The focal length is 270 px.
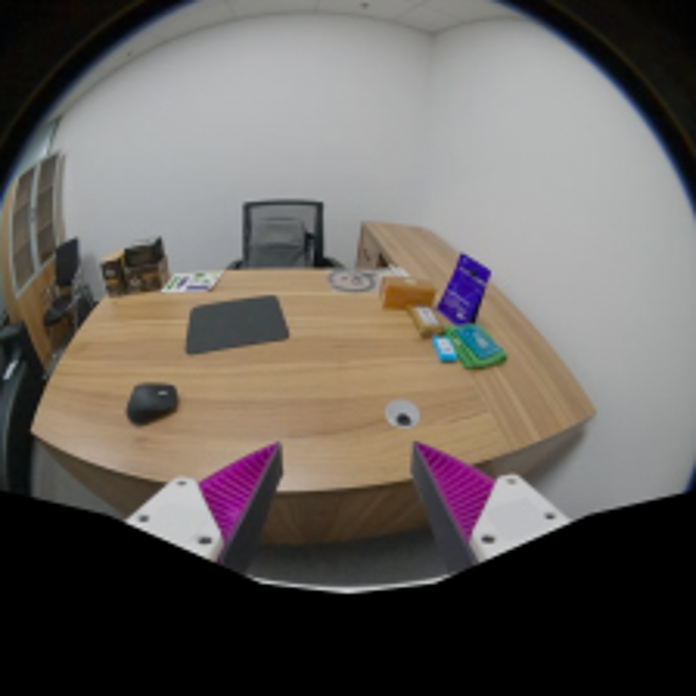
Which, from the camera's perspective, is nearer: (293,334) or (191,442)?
(191,442)

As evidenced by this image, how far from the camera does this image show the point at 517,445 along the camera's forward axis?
464 millimetres

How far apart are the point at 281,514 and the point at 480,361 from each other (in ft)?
1.89

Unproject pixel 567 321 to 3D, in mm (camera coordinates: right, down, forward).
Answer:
(779, -90, 728)

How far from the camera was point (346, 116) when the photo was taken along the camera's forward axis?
53.18 inches

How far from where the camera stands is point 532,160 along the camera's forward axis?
0.70 metres

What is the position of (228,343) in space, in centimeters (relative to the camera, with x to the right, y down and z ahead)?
(-27.8, -0.8, 58.8)

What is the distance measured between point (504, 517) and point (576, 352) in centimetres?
96.1

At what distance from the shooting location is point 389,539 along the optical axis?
0.92 m

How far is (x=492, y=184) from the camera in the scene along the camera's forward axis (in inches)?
39.69

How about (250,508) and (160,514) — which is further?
(250,508)

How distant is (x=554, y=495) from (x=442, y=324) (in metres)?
0.86

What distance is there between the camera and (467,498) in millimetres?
93

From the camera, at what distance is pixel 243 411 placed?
1.503ft

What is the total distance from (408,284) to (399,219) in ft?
4.75

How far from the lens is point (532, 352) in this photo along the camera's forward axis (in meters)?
0.73

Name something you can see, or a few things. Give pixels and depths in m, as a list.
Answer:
- purple box [467,290]: 0.727 m
- black office chair [284,231]: 1.198 m
- dark grey mouse mat [237,321]: 0.654 m
- wooden desk [296,389]: 0.518 m

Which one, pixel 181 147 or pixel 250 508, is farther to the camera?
pixel 181 147
